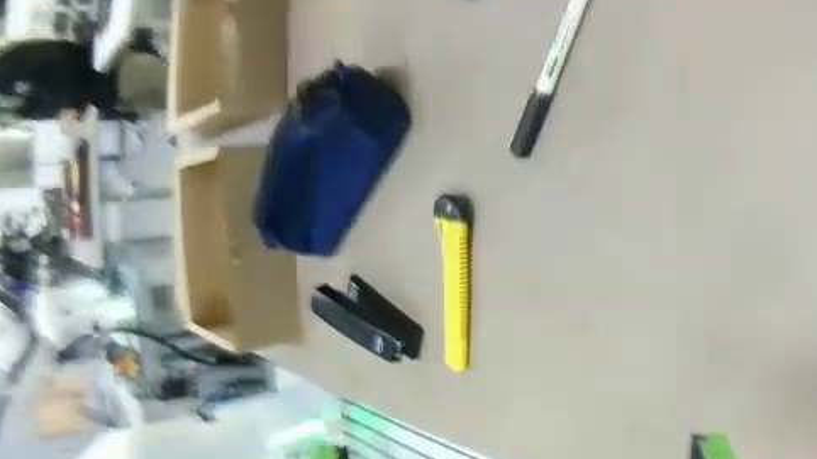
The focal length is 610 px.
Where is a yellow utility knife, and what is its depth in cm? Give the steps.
Position in the image: (450, 207)
Endpoints: (452, 195), (452, 370)
Apparent span = 370 − 195 = 175 px
Actual span ≈ 14.3 cm
Distance = focal length × actual span ÷ apparent span = 610 × 14.3 ÷ 175 = 49.8 cm
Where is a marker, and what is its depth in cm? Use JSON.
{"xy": [541, 97], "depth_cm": 39.2}
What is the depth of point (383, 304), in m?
0.559
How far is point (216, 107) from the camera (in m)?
0.621
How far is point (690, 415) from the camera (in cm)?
35.4
